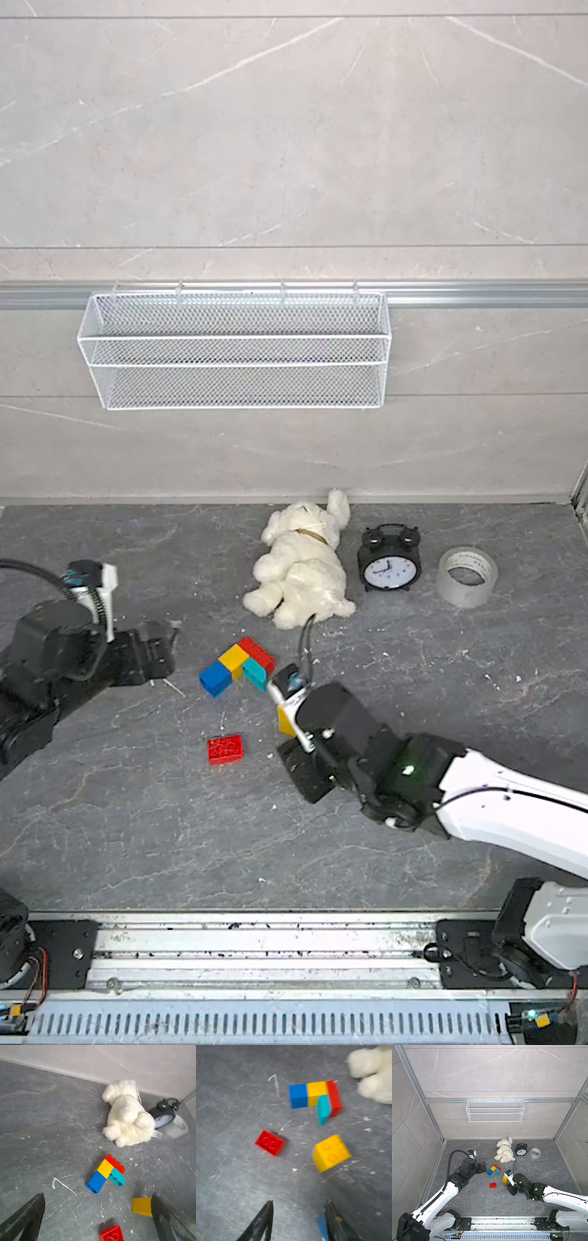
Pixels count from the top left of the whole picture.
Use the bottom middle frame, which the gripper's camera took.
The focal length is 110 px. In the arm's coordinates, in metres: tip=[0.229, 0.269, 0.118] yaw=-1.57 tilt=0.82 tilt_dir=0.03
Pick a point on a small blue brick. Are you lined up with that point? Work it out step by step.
Small blue brick: pixel (320, 1224)
Where the gripper would land, going straight down: (303, 1196)
Error right in the picture ≈ 0.029 m
Error up in the picture ≈ -0.038 m
Picture right, in the arm's axes = (cos(yaw), sin(yaw)) = (cos(-1.57), sin(-1.57)) = (0.001, -1.000)
Picture up, in the arm's axes = (-sin(yaw), cos(yaw)) = (1.000, 0.001)
Move = error right × picture right + error up × picture up = 0.029 × (0.001, -1.000) + (-0.038) × (1.000, 0.001) = (-0.038, -0.029) m
New position = tip + move = (0.229, 0.269) + (-0.038, -0.029) = (0.191, 0.240) m
Length of the move = √((-0.038)² + (-0.029)²) = 0.048 m
Lined up (within 0.02 m)? 0.048 ≥ 0.02, so no
